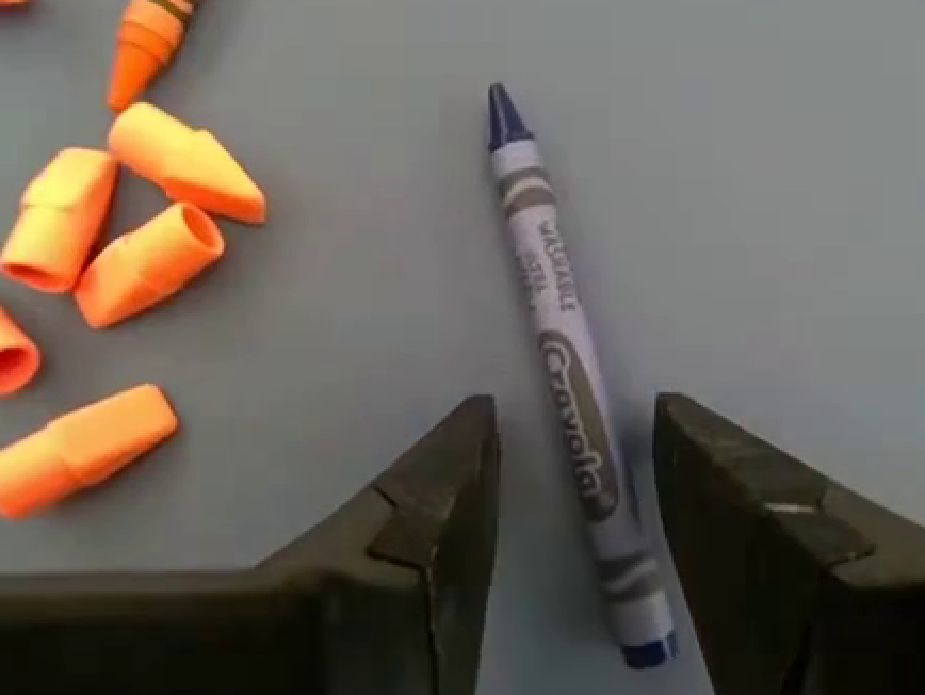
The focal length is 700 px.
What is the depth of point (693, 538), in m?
0.087
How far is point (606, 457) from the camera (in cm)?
10.4
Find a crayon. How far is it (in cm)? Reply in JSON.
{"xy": [570, 384], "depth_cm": 10.6}
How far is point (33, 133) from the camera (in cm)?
11.4
